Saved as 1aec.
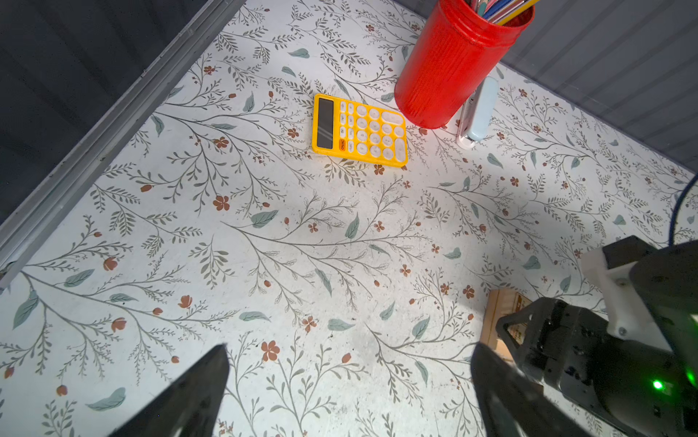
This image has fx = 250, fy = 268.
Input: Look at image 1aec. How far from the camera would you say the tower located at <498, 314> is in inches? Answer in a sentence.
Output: Measured from the camera, the tower located at <498, 314> is 12.0 inches away.
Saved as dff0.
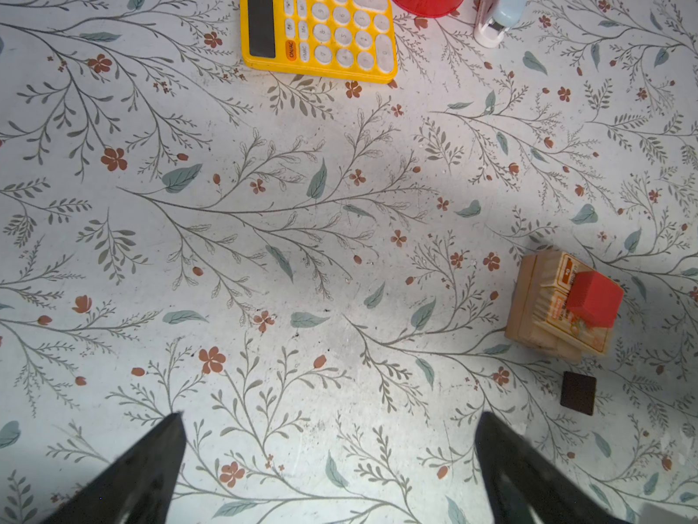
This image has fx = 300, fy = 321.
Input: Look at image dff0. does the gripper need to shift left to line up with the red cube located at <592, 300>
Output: Nope.
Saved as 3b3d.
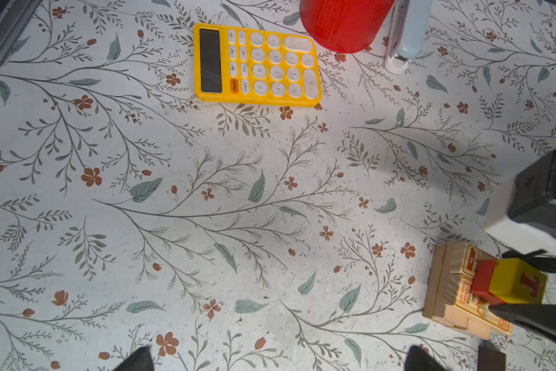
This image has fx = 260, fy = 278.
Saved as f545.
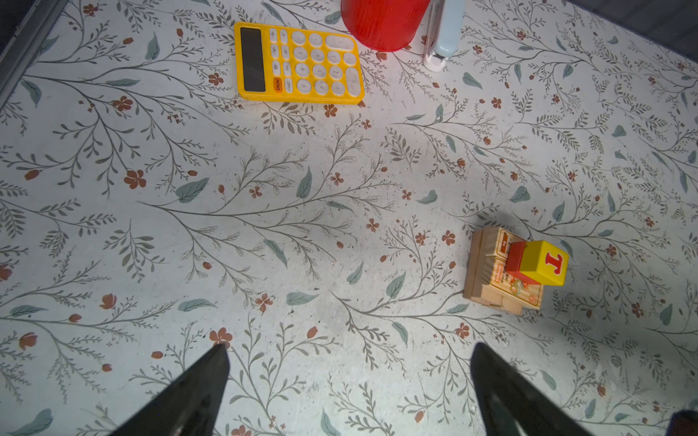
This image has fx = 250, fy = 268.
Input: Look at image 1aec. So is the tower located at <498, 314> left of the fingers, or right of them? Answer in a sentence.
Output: Relative to my fingers, the tower located at <498, 314> is on my right.
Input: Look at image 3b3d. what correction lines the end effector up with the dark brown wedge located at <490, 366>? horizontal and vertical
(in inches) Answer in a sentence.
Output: The end effector points straight at the dark brown wedge located at <490, 366> after shifting 8.5 inches to the right and 6.0 inches down.
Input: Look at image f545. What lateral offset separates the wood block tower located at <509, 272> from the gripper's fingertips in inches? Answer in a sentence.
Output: To line the gripper up with the wood block tower located at <509, 272>, it needs to move 6.3 inches to the right.
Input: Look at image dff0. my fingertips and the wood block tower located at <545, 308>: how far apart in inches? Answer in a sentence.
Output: The wood block tower located at <545, 308> is located 8.8 inches from the end effector's fingertips.
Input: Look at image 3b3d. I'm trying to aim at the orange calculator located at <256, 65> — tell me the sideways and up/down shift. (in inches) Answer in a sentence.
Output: In the wrist camera view, aligning the jaws with the orange calculator located at <256, 65> takes a move of 0.8 inches to the left and 3.9 inches up.
